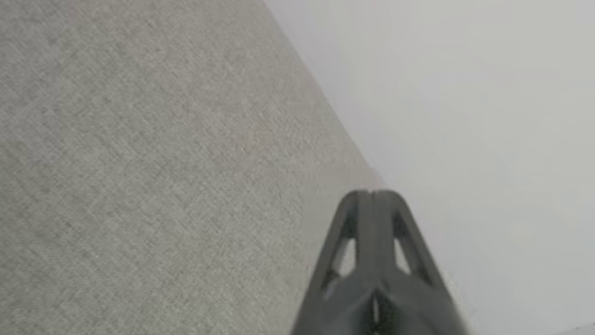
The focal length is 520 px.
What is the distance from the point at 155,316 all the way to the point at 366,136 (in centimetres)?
50.7

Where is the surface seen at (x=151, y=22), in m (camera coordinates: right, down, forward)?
(-0.077, -0.078, 0.290)

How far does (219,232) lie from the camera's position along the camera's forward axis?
10.49 inches

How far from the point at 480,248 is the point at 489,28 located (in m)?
0.34

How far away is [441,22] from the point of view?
0.58 m

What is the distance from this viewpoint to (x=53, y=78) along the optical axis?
0.22 m

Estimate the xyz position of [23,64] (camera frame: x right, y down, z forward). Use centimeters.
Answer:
(-10.4, -4.0, 21.5)

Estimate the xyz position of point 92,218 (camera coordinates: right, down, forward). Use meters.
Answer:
(-0.077, 0.019, 0.215)

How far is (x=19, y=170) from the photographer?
199mm

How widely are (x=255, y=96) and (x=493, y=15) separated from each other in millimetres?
357

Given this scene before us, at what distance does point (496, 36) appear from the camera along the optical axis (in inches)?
22.76

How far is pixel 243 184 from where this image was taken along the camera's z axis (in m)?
0.30

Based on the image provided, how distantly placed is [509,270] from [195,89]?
0.65 meters

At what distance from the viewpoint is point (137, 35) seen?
27.5 centimetres

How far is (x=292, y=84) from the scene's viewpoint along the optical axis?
395 millimetres

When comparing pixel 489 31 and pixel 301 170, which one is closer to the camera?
pixel 301 170

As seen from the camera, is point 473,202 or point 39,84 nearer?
point 39,84

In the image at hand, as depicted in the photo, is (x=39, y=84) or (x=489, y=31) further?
(x=489, y=31)

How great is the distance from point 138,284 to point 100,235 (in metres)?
0.02

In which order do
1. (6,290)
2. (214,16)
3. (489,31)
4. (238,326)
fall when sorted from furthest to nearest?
(489,31), (214,16), (238,326), (6,290)

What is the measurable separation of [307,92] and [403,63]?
25.7 cm

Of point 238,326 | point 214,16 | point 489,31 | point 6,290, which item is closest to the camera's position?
point 6,290

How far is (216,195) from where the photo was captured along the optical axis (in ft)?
0.91
